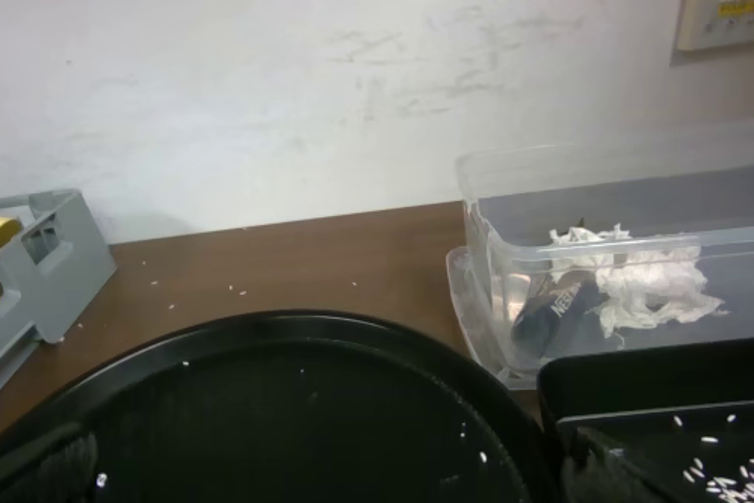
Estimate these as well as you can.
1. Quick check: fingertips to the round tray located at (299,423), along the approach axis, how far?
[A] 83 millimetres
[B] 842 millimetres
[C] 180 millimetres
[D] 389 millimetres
[C] 180 millimetres
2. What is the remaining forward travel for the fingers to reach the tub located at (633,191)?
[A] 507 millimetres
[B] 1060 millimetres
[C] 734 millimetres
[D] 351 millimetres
[D] 351 millimetres
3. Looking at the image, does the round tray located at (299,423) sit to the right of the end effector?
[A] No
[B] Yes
[A] No
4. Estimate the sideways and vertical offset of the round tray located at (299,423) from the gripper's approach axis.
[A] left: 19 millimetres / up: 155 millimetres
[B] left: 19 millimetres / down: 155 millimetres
[B] left: 19 millimetres / down: 155 millimetres
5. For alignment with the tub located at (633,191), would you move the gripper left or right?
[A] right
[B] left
[A] right
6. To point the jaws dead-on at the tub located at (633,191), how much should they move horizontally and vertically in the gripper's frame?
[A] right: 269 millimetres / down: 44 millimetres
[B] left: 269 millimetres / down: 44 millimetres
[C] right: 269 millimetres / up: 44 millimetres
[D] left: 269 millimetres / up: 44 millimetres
[A] right: 269 millimetres / down: 44 millimetres
